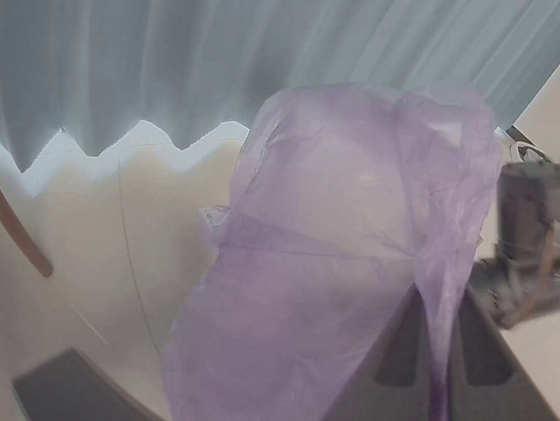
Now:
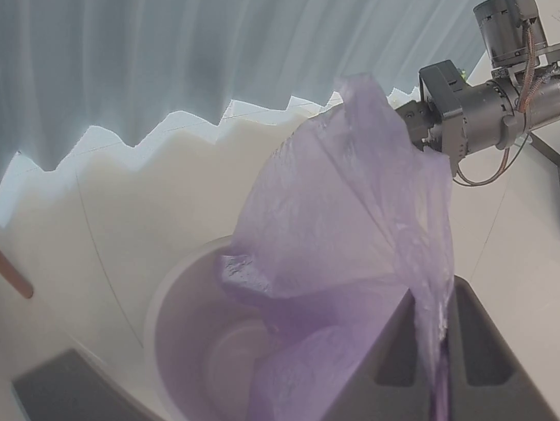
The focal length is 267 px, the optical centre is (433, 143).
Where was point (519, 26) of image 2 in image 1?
moved
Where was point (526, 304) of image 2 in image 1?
[551, 367]
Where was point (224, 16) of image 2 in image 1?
[291, 38]
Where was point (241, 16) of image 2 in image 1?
[308, 41]
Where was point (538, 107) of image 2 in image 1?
moved
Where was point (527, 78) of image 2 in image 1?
moved
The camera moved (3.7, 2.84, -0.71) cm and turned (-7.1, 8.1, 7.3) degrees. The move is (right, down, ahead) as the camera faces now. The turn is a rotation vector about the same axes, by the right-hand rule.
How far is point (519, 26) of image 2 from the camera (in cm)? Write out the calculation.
In image 1: it moved, so can't triangulate
Depth: about 21.9 cm
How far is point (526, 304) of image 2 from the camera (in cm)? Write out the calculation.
In image 1: (551, 367)
Lens distortion: too large to triangulate
Depth: about 69.6 cm
